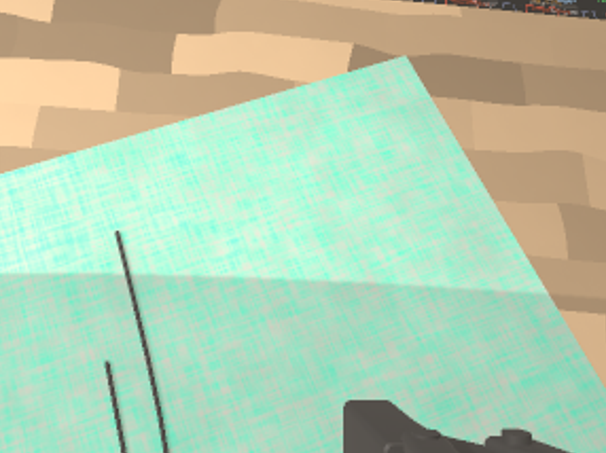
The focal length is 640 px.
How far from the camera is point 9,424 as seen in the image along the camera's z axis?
38.0 centimetres

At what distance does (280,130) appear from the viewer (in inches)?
20.07

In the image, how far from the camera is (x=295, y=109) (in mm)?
521

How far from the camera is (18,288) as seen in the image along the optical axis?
41.6 cm

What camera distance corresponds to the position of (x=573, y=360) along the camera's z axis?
1.570 ft

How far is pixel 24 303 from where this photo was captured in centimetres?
41.3
